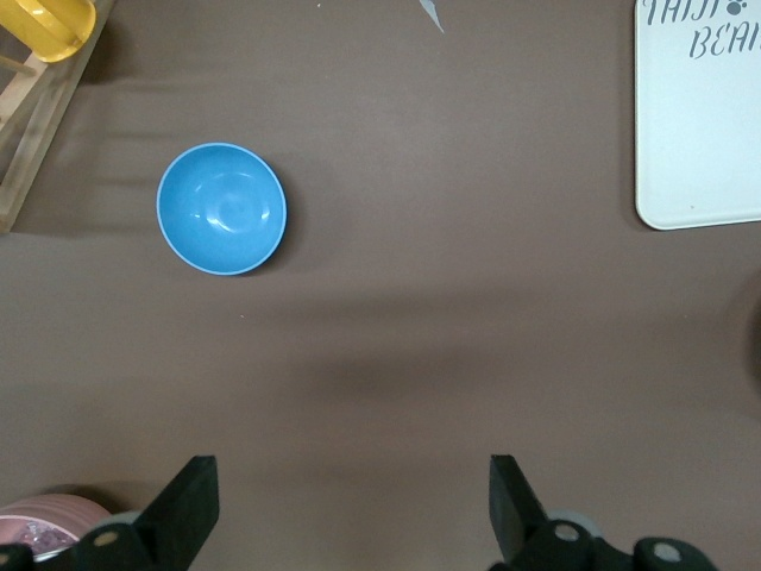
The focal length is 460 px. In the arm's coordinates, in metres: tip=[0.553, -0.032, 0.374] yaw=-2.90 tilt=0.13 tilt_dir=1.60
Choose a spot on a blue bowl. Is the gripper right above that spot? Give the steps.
Blue bowl: at (220, 201)
Going straight down, the gripper lands at: (384, 275)
Gap right in the picture ≈ -0.180 m
Gap up in the picture ≈ 0.088 m
Picture right, in the arm's axes = (cos(yaw), sin(yaw)) = (cos(-2.90), sin(-2.90)) = (-0.971, -0.239)
Picture up, in the arm's axes = (-sin(yaw), cos(yaw)) = (0.239, -0.971)
Move = gap right × picture right + gap up × picture up = -0.180 × (-0.971, -0.239) + 0.088 × (0.239, -0.971) = (0.196, -0.042) m
New position = tip + move = (0.553, -0.032) + (0.196, -0.042) = (0.749, -0.074) m
Distance to move = √(0.196² + (-0.042)²) = 0.200 m
Lined up (within 0.02 m)? 0.200 ≥ 0.02, so no
